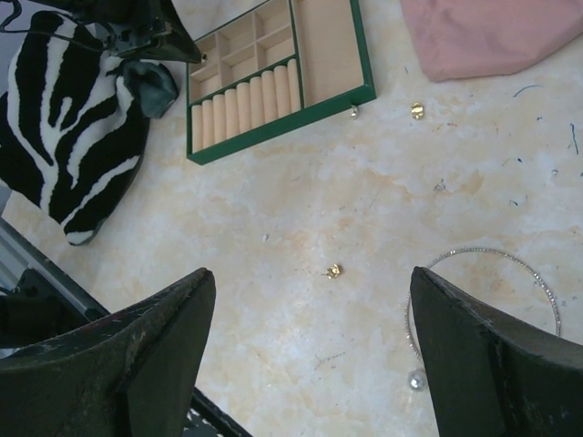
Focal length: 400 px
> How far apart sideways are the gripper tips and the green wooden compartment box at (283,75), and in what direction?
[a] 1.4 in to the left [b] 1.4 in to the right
a
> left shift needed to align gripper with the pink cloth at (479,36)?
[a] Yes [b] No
b
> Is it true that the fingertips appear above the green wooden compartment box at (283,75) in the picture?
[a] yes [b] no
b
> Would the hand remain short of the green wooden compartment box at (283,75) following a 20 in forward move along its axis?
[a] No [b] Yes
a
